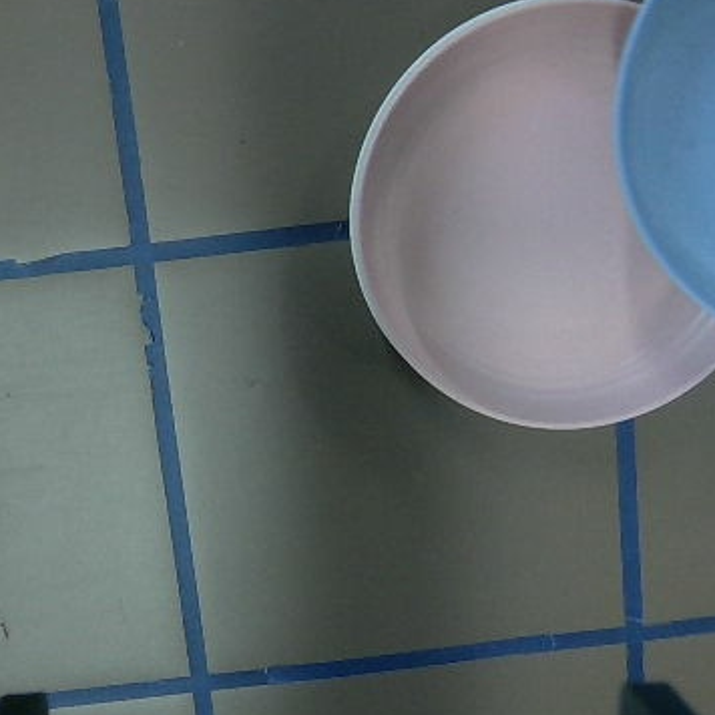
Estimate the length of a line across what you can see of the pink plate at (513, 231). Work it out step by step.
Actual size ≈ 20.3 cm
Edges: (461, 27), (587, 426)
Apparent size = √((587 - 461)² + (426 - 27)²) = 418 px
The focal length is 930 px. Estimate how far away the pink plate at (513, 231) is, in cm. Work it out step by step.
Depth = focal length · actual size / apparent size = 930 · 20.3 / 418 = 45.2 cm
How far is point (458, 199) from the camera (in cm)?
46.5
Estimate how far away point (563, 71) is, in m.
0.448
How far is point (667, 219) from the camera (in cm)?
42.6
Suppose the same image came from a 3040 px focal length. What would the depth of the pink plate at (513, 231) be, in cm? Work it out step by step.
Depth = focal length · actual size / apparent size = 3040 · 20.3 / 418 = 147.6 cm
